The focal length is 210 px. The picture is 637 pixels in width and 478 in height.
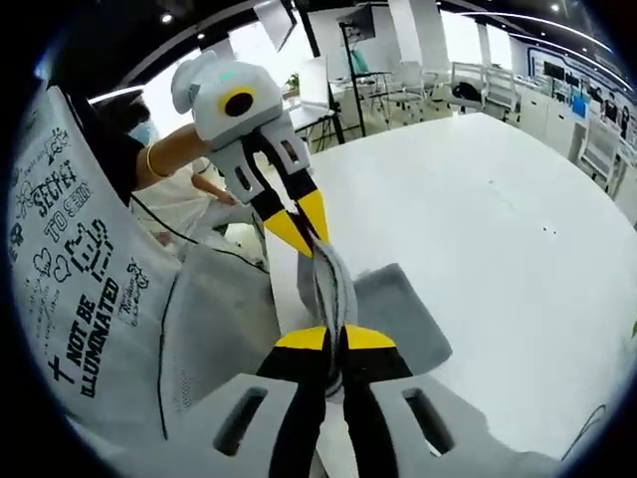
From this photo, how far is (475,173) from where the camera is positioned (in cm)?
48.2

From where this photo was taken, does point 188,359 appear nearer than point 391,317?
Yes

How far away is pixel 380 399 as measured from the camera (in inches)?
1.82

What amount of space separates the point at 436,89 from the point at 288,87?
2438mm

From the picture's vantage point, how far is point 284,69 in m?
3.33

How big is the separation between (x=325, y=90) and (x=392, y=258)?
0.69 m

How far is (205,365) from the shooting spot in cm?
20.6

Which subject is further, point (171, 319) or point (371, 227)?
point (371, 227)

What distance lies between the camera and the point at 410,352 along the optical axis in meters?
0.26

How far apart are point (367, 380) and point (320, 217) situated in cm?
13.5

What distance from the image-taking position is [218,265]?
0.33 metres

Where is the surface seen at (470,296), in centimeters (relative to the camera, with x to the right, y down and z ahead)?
(23.2, 10.5, 28.0)

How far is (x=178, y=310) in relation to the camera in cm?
22.8

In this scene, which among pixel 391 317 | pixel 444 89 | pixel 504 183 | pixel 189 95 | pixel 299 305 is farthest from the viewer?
pixel 444 89

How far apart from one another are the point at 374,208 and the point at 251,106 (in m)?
0.39

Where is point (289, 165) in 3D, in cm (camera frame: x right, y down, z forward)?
(-3.5, -5.8, 17.6)

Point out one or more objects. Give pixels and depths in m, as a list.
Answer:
- towel [333, 289]: 0.141 m
- table [478, 230]: 0.360 m

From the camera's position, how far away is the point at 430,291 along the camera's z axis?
0.31 m
